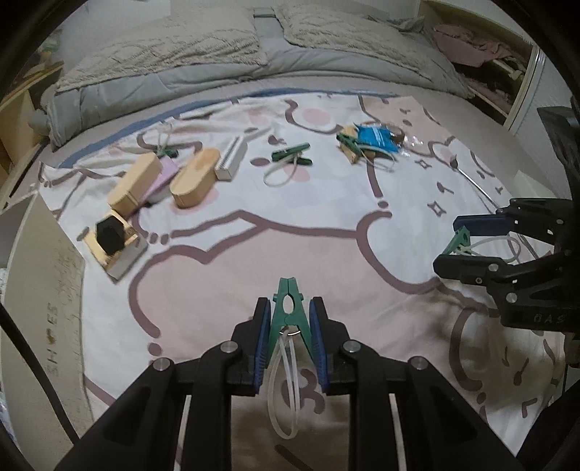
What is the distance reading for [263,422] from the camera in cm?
12.3

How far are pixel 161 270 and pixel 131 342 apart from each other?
0.076 meters

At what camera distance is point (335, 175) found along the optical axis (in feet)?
0.884

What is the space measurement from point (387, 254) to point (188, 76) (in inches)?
26.52

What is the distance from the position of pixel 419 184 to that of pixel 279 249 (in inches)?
9.12

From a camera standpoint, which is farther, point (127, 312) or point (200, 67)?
point (200, 67)

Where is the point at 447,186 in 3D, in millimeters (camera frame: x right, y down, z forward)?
(254, -98, 279)

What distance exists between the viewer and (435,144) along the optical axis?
353 mm

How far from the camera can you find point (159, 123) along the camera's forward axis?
300 millimetres

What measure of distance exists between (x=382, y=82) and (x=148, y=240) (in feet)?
3.013

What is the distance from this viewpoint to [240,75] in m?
0.514

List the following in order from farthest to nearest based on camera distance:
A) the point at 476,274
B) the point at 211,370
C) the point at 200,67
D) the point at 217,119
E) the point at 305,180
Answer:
the point at 200,67 → the point at 217,119 → the point at 305,180 → the point at 476,274 → the point at 211,370

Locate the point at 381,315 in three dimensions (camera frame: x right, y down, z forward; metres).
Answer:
(0.079, 0.057, 0.172)

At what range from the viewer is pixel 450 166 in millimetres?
314

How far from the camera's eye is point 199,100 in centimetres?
44.6

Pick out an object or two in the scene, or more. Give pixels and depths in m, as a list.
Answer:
- patterned bed sheet [254, 261]: 0.196 m
- green clothespin [289, 308]: 0.122 m

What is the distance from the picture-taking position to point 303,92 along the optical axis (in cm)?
40.3

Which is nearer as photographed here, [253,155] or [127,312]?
[127,312]
